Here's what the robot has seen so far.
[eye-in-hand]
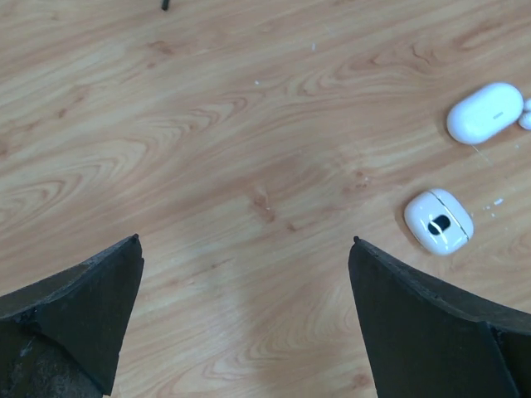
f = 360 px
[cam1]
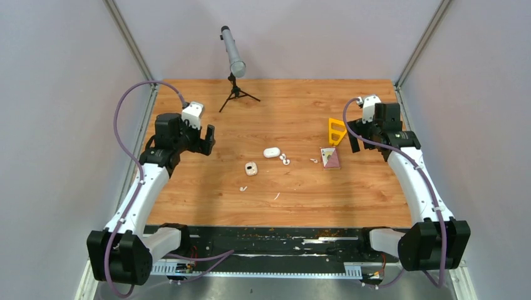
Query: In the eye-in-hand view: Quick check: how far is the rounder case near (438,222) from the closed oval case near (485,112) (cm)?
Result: about 10.3 centimeters
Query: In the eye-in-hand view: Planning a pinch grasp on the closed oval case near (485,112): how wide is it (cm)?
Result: about 3.9 centimeters
